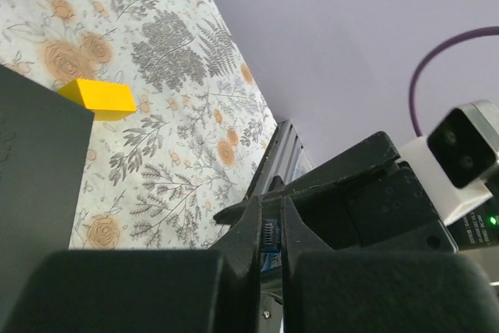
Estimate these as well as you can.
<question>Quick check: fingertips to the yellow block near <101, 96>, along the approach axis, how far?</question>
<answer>around 0.118 metres</answer>
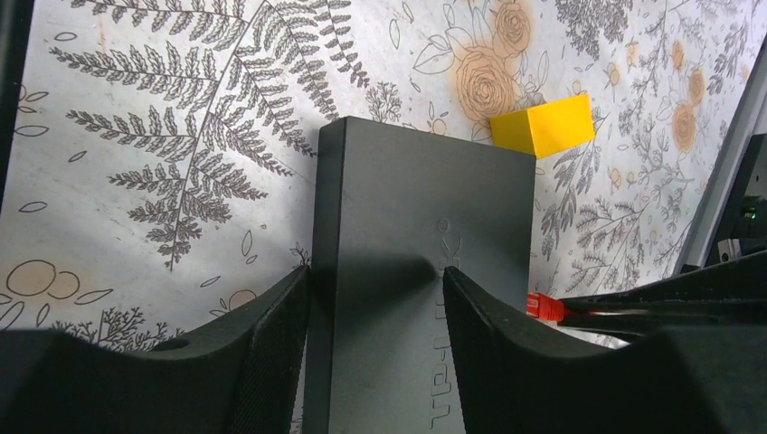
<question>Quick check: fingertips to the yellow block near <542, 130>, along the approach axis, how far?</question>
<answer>around 0.071 metres</answer>
